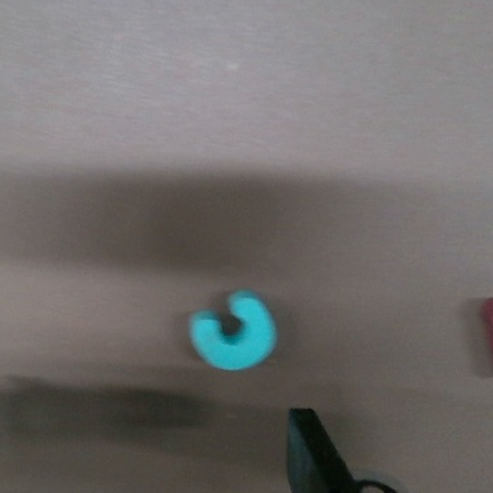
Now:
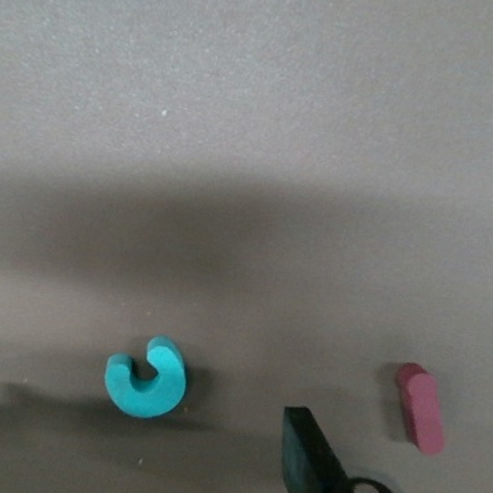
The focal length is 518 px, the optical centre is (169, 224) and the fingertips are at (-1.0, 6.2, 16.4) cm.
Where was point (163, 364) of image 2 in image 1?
[248, 316]
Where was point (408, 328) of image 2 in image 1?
[488, 266]
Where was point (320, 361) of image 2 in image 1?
[403, 304]
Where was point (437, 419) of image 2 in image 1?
out of view
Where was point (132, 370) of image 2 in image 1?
[220, 324]
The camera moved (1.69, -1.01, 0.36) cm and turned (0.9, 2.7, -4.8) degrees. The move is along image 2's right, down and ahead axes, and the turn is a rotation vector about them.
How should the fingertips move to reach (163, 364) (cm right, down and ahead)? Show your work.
Match in image 1: (248, 316)
Lens distortion: small
Without the rotation = (248, 316) rotated by (-0.9, -2.7, 4.8) degrees = (215, 329)
Disparity in x = 215 − 163 = 52 px
Pixels from centre = 215 − 169 = 46 px
Depth = (focal length × move right − pixels from centre × move ahead) ÷ disparity = (518 × 1.69 − 46 × 0.36) ÷ 52 = (875.42 − 16.56) ÷ 52 = 858.86 ÷ 52 = 16.5 cm
Right of the camera = (x − centre x) × depth ÷ focal length = (163 − 169) × 16.5 ÷ 518 = -0.2 cm
Down from the camera = (y − centre y) × depth ÷ focal length = (364 − 224) × 16.5 ÷ 518 = 4.5 cm
From the fingertips = (right, down, depth) − fingertips = (-0.2, 4.5, 16.5) − (-1.0, 6.2, 16.4) = (0.8, -1.7, 0.1) cm
Between the fingers? maybe
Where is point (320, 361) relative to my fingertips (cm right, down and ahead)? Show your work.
Match in image 1: (403, 304)
Lens distortion: small
Without the rotation = (403, 304) rotated by (-0.9, -2.7, 4.8) degrees = (367, 329)
Disparity in x = 367 − 320 = 47 px
Pixels from centre = 367 − 169 = 198 px
Depth = (focal length × move right − pixels from centre × move ahead) ÷ disparity = (518 × 1.69 − 198 × 0.36) ÷ 47 = (875.42 − 71.28) ÷ 47 = 804.14 ÷ 47 = 17.1 cm
Right of the camera = (x − centre x) × depth ÷ focal length = (320 − 169) × 17.1 ÷ 518 = 5.0 cm
Down from the camera = (y − centre y) × depth ÷ focal length = (361 − 224) × 17.1 ÷ 518 = 4.5 cm
From the fingertips = (right, down, depth) − fingertips = (5.0, 4.5, 17.1) − (-1.0, 6.2, 16.4) = (6.0, -1.7, 0.7) cm
Between the fingers? no
